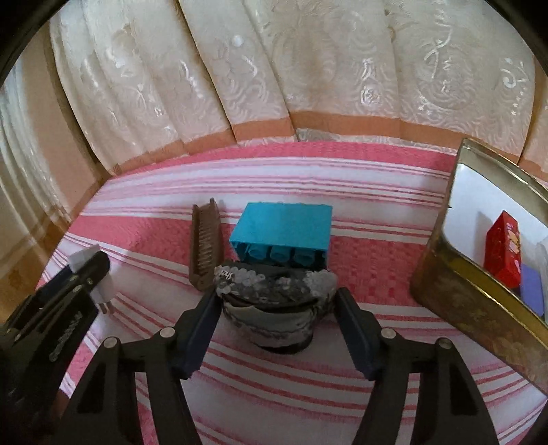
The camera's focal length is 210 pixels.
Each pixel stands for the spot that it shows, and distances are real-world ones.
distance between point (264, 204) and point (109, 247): 224mm
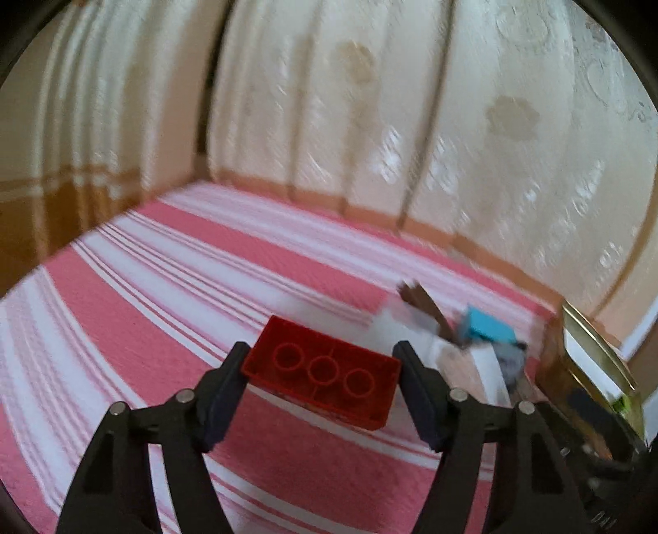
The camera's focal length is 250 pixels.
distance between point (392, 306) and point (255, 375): 141mm
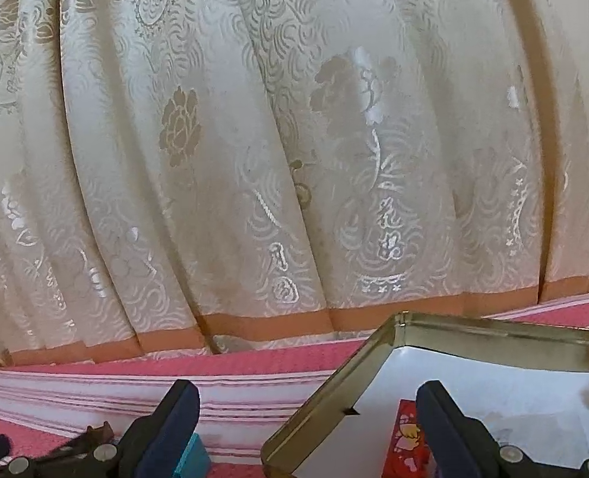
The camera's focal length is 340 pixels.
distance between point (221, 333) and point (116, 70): 363mm
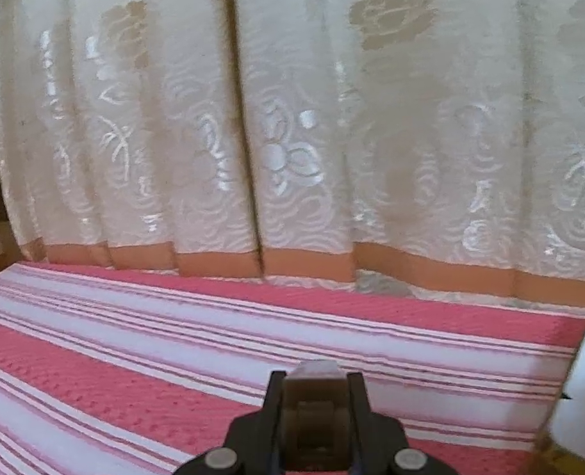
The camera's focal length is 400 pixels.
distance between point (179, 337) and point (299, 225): 144mm
